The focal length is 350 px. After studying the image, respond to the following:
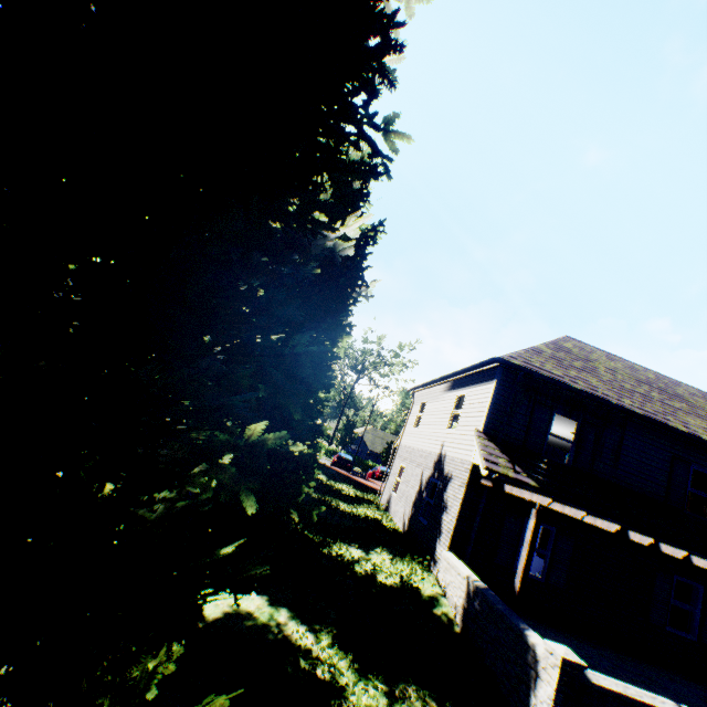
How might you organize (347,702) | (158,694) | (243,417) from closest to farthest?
(243,417)
(158,694)
(347,702)

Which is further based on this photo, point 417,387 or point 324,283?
point 417,387

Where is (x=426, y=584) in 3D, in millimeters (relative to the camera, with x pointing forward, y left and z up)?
(9914, -2060, -6491)

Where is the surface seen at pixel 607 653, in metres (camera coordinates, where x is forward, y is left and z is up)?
(9.62, -6.90, -8.17)

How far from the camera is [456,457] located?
40.2 ft

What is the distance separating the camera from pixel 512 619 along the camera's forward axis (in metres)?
6.85

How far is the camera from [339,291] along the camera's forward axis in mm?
6914

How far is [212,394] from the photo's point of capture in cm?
122

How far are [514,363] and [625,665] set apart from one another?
833 cm

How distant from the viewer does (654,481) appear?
1152 centimetres

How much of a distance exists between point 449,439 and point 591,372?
6116mm

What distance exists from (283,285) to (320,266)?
1.03 meters

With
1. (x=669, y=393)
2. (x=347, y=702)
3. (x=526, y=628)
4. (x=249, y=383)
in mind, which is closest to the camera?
(x=249, y=383)

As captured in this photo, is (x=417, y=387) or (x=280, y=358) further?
(x=417, y=387)

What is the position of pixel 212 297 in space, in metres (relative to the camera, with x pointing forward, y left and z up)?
(1.59, 0.64, 0.25)

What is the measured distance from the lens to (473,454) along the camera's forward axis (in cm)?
1111

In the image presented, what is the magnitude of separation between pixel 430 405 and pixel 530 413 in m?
6.46

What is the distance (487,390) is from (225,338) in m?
11.3

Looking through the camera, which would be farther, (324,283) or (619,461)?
(619,461)

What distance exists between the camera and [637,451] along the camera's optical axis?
1165 cm

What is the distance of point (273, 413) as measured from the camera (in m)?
6.30

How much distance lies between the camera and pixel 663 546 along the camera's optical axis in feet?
26.6

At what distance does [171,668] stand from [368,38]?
461cm
